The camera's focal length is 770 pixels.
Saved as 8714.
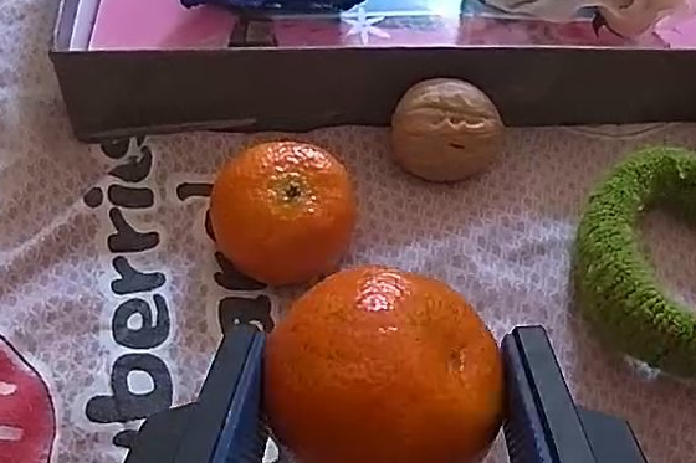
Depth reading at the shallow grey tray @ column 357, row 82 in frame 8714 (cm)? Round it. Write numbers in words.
Twenty-four centimetres
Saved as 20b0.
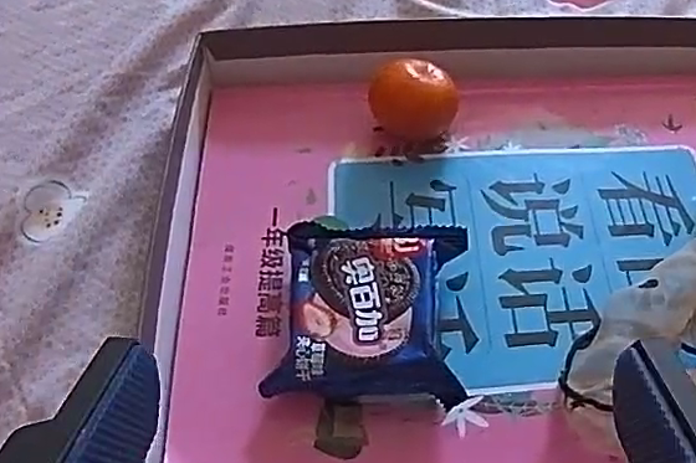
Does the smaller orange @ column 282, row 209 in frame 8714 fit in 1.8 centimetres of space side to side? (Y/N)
N
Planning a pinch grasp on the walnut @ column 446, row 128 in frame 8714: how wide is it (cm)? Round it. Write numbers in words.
Four centimetres
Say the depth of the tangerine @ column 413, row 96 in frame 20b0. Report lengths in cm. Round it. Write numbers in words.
Thirty-two centimetres
